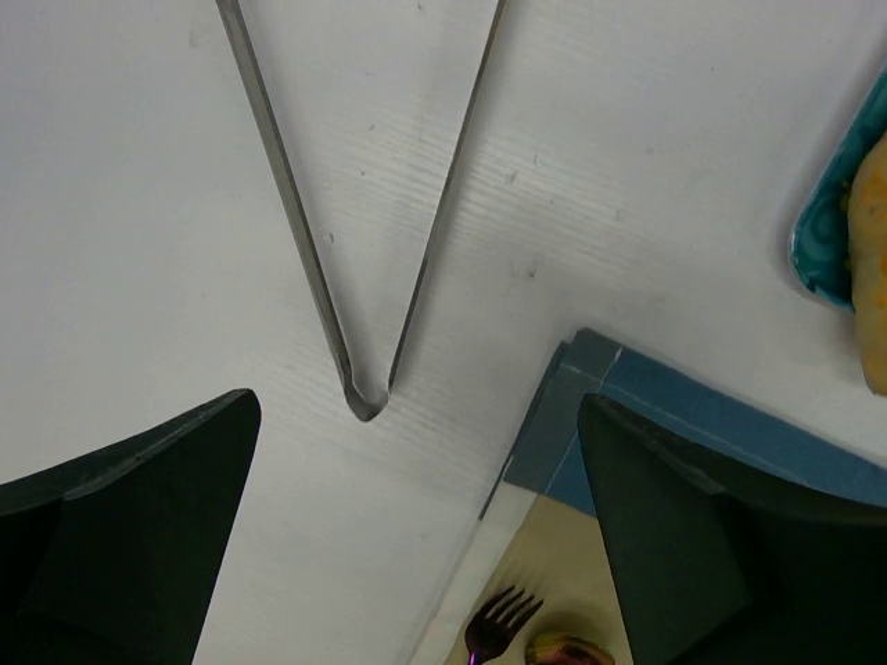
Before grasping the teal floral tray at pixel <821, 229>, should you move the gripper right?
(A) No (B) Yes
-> B
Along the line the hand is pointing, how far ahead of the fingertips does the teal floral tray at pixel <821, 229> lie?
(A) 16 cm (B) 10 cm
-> B
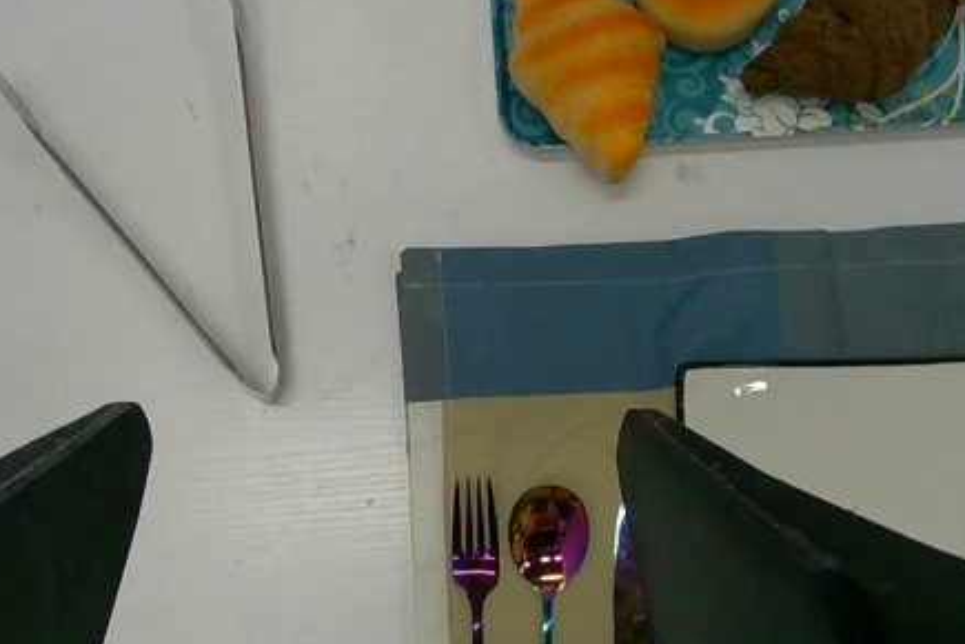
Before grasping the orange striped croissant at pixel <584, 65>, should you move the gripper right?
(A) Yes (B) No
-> A
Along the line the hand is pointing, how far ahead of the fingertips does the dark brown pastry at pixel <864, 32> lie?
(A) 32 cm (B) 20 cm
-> A
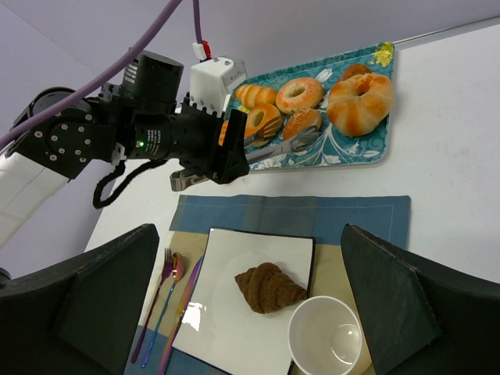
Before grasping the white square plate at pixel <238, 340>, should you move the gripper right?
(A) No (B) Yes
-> A
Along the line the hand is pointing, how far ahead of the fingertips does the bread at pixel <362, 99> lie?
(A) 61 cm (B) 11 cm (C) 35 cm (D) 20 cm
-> C
